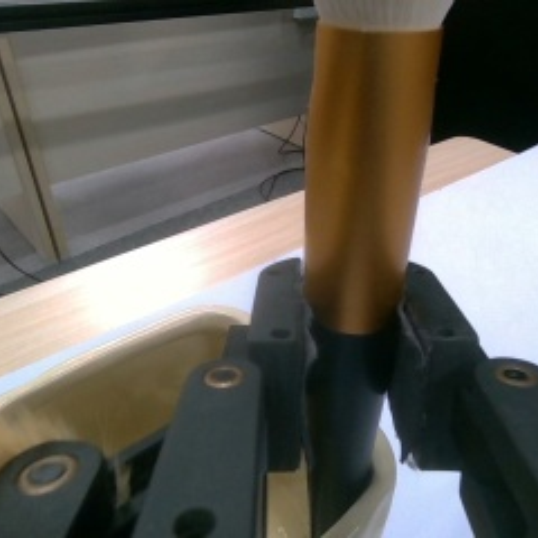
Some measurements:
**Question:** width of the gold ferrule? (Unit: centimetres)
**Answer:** 1.8cm

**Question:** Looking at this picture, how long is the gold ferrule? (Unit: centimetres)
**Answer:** 4.8cm

